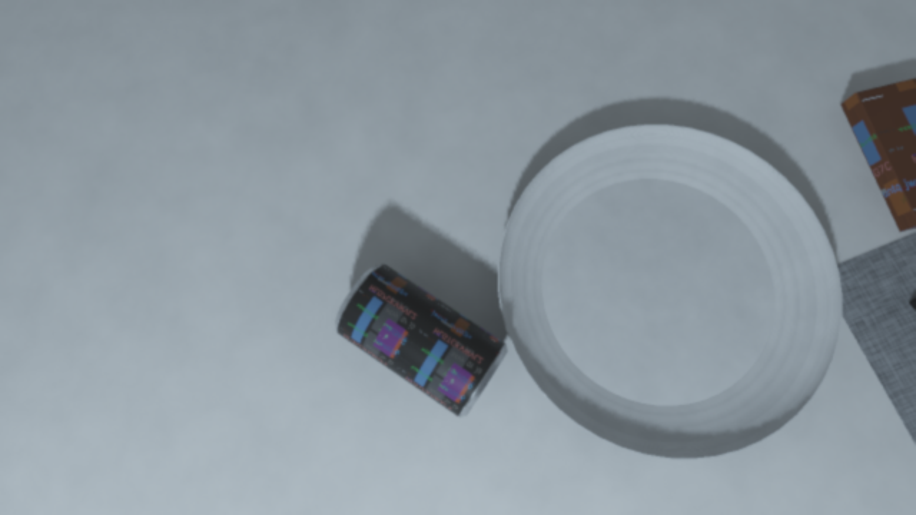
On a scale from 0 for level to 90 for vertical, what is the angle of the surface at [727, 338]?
0°
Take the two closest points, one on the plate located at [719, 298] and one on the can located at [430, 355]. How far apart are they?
0.4 centimeters
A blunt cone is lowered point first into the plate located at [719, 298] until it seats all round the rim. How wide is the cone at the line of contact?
27.1 centimeters
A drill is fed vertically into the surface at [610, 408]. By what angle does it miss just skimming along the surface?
65°
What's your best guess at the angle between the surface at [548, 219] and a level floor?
24°
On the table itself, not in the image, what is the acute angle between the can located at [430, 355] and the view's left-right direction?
34°
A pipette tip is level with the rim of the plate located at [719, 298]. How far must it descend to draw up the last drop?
2.7 centimeters
